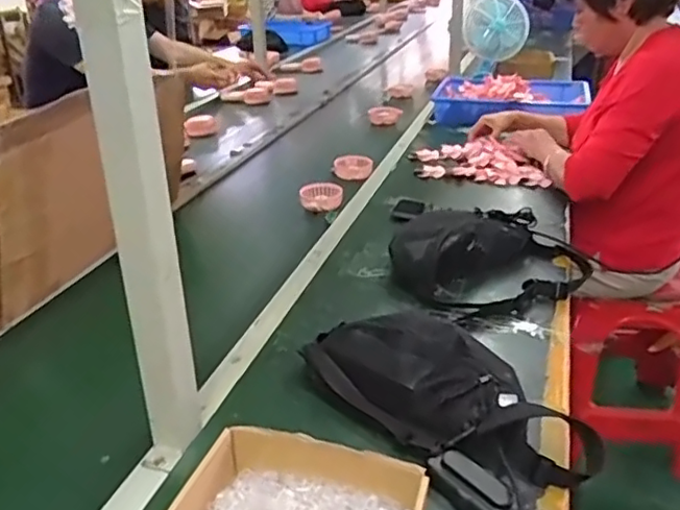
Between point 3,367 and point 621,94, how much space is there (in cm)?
107.4

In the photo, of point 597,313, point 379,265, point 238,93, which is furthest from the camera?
point 238,93

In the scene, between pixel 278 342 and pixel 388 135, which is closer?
pixel 278 342

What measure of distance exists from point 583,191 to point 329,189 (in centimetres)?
49.5

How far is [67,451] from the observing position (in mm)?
816

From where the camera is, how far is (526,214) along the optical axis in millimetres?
1127

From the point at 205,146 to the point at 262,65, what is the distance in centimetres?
64.6

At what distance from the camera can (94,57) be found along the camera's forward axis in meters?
0.53

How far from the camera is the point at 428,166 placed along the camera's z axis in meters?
1.47

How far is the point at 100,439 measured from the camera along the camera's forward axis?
82.9cm

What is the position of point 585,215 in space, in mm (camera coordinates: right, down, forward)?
(485, -79, 1283)

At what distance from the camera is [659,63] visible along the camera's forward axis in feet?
3.72

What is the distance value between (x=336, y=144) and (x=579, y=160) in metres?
0.98

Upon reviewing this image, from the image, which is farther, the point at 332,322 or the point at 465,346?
the point at 332,322

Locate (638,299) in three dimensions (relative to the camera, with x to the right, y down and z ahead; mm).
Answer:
(643, 96, 1405)

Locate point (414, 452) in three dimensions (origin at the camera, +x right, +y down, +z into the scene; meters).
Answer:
(0.080, 0.211, 0.701)

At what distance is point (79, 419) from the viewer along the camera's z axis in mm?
854

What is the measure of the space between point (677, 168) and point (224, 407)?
97.6 centimetres

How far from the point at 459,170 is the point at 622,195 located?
1.120 feet

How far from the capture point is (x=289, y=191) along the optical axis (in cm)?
201.2

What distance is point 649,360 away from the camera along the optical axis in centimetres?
174.3

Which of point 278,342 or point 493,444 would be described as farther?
point 278,342

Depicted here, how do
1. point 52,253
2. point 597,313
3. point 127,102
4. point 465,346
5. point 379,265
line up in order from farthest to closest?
point 597,313, point 379,265, point 52,253, point 465,346, point 127,102
